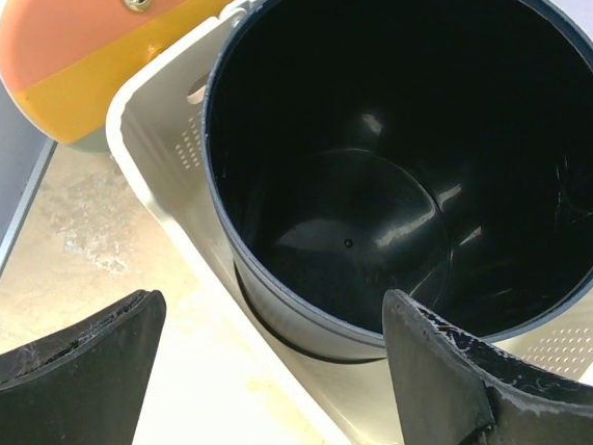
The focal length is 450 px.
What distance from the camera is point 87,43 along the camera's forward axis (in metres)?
0.322

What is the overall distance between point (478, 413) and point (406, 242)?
0.395 metres

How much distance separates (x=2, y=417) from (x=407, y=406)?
0.090 metres

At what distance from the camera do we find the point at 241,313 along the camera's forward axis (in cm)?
29.6

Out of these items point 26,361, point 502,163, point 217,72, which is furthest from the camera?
point 502,163

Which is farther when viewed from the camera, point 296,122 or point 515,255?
point 296,122

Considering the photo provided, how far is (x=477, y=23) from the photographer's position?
0.284 metres

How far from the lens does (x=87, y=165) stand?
493 millimetres

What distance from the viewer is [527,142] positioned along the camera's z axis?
12.21 inches

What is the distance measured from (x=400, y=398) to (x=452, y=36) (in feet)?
0.856

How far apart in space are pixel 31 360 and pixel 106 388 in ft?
0.075

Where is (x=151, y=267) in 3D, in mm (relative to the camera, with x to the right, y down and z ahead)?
(-152, 47, 464)

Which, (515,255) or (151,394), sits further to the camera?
(151,394)

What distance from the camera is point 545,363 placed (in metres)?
0.377

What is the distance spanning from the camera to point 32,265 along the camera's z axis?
460mm

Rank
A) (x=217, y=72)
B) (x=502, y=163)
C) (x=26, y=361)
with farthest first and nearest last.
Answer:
(x=502, y=163)
(x=217, y=72)
(x=26, y=361)

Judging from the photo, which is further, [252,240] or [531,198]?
[252,240]

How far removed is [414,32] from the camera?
0.313 meters

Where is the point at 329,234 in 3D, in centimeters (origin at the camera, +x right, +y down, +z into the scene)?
(3.4, 1.2, 46.3)

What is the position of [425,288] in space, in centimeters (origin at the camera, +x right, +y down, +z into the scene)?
(12.8, 6.6, 44.4)

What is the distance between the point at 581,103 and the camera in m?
0.254

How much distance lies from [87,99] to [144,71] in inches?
3.23

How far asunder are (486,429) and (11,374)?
3.14 inches
